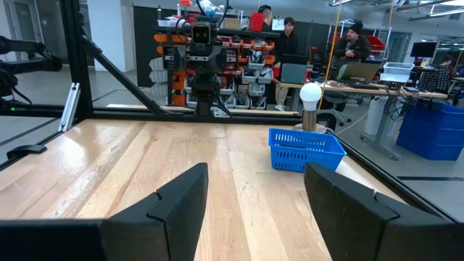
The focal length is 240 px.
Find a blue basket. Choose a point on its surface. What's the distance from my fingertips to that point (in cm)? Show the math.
Where the fingertips would meet: pixel (254, 172), depth ≈ 10.9 cm
Blue basket: pixel (300, 152), depth ≈ 47.0 cm
Forward = object depth - fingertip depth = 47.0 - 10.9 = 36.1 cm
Right of the fingertips ≈ 12.7 cm
Down from the fingertips ≈ 2.2 cm
Total distance = √(forward² + right² + down²) = √(36.1² + 12.7² + 2.2²) = 38.3 cm
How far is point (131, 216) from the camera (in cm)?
5.9
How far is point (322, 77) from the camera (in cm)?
276.2
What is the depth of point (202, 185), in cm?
9.2
